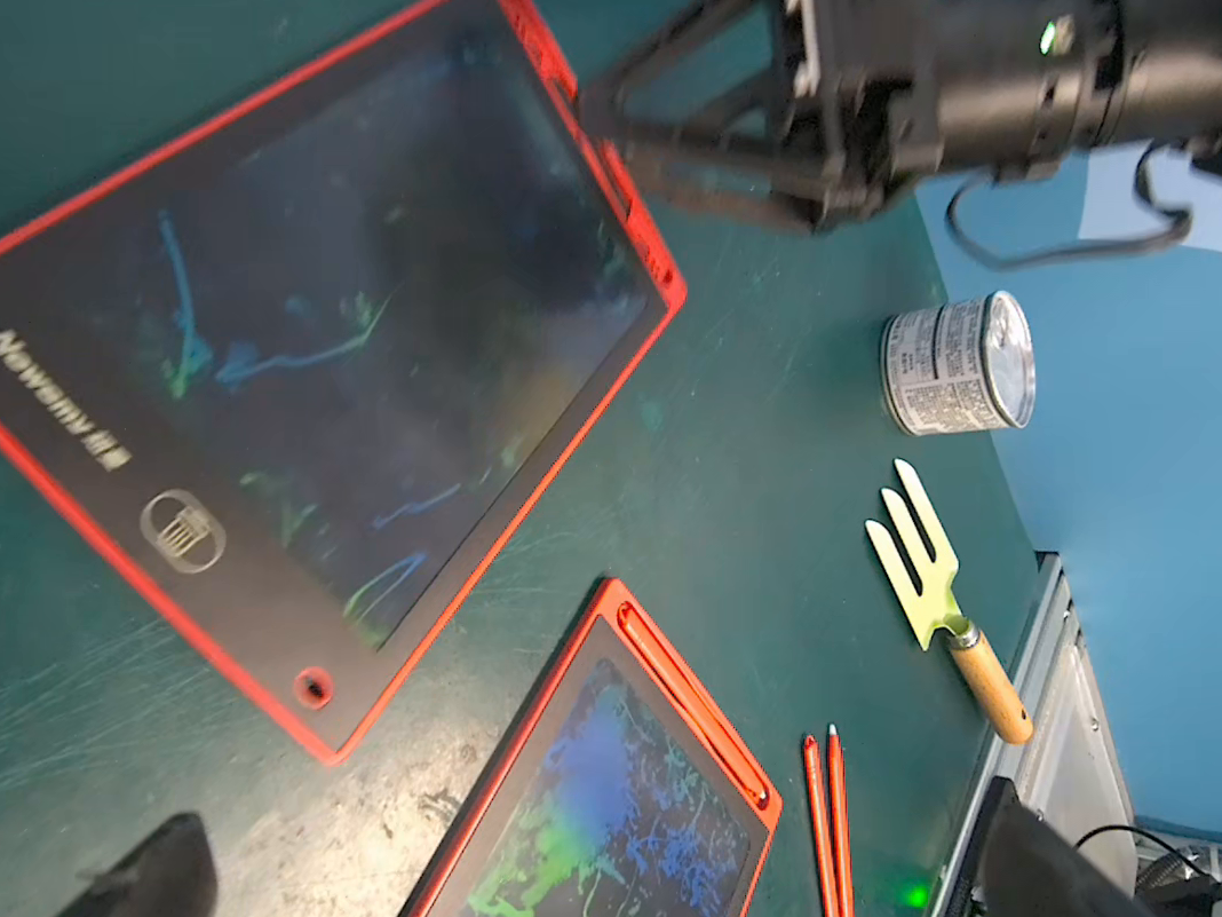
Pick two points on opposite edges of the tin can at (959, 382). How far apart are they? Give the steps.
True size ≈ 6.9 cm
Opposite edges: (952, 304), (964, 433)
Size in the image = √((964 − 952)² + (433 − 304)²) = 130 px
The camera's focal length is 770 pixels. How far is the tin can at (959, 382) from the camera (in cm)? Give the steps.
Distance = focal length × true size ÷ size in the image = 770 × 6.9 ÷ 130 = 40.9 cm
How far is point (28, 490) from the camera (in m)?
0.168
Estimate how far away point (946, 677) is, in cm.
46.6
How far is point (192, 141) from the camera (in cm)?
19.9
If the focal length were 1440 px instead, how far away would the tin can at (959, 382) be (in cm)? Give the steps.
Distance = focal length × true size ÷ size in the image = 1440 × 6.9 ÷ 130 = 76.4 cm
